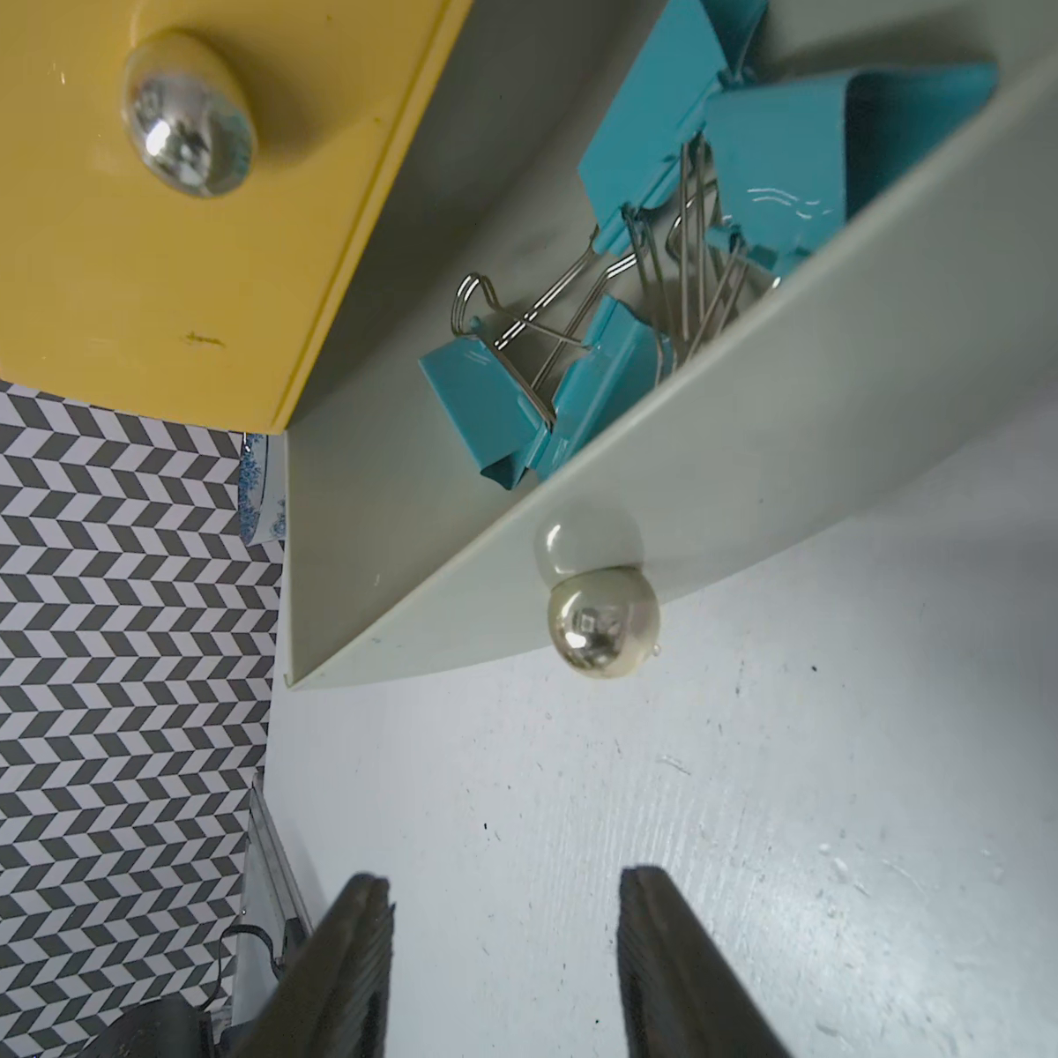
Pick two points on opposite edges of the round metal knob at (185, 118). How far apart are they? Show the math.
Real size ≈ 2.0 cm
Edge pixels: (134, 144), (242, 90)
Apparent size = √((242 − 134)² + (144 − 90)²) = 121 px
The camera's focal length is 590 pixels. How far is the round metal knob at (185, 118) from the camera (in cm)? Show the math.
Depth = focal length × real size ÷ apparent size = 590 × 2.0 ÷ 121 = 9.8 cm
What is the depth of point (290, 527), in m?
0.188
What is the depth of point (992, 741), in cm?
10.4
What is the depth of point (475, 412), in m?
0.171
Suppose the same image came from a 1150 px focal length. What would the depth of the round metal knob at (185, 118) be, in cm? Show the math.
Depth = focal length × real size ÷ apparent size = 1150 × 2.0 ÷ 121 = 19.0 cm
